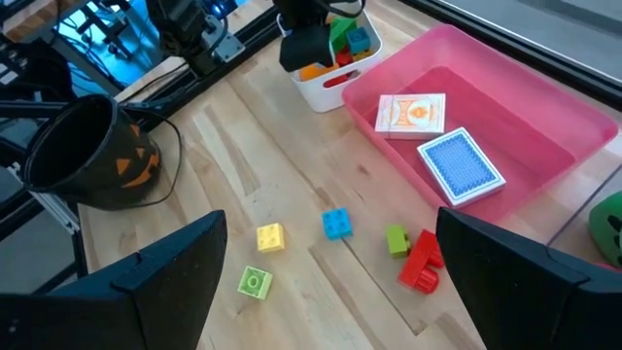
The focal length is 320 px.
> If the image were flipped only top to bottom, which side of the red block at <418, 276> would the yellow block at <270, 239> be on, left or right? Answer in JSON.
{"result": "left"}
> If this photo were flipped upside down, would the green block at <254, 287> appear below the blue block at <337, 227>? Answer in JSON.
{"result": "no"}
> If things can only be pushed rightward in the camera's view, which of the red block at <418, 276> or the yellow block at <270, 239> should be pushed to widen the gap between them? Answer in JSON.
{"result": "the red block"}
